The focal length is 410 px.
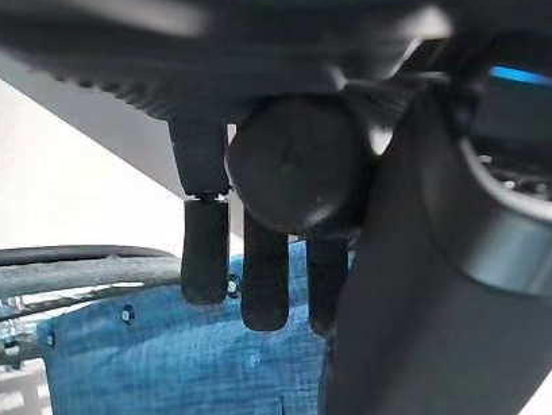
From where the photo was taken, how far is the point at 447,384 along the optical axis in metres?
0.059

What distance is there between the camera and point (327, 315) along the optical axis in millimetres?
132

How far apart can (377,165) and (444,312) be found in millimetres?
26

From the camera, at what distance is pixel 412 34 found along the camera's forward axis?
0.170 feet

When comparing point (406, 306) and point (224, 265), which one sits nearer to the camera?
point (406, 306)

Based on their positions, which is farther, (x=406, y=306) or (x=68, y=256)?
(x=68, y=256)

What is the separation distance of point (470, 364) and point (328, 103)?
4.5 centimetres

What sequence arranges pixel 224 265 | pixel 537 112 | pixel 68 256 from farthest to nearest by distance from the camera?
pixel 68 256
pixel 224 265
pixel 537 112

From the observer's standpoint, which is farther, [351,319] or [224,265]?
[224,265]

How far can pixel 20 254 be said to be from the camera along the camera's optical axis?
0.242m

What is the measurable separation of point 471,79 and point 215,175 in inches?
3.41

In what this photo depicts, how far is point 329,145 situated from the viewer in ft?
0.221

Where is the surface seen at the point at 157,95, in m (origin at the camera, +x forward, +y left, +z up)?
(0.067, 0.018, 0.017)

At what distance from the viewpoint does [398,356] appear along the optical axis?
60mm

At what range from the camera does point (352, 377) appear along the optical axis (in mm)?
69

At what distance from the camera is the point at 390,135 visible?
68 mm

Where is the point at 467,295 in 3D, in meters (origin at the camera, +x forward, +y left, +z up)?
(0.051, -0.025, -0.011)

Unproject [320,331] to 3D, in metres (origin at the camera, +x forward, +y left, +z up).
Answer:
(0.133, -0.015, -0.042)

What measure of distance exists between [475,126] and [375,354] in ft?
0.121

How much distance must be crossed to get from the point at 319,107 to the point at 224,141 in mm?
55

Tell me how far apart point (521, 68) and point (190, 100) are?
0.048 meters

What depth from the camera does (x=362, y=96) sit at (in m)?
0.067

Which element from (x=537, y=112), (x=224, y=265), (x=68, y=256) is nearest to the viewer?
(x=537, y=112)
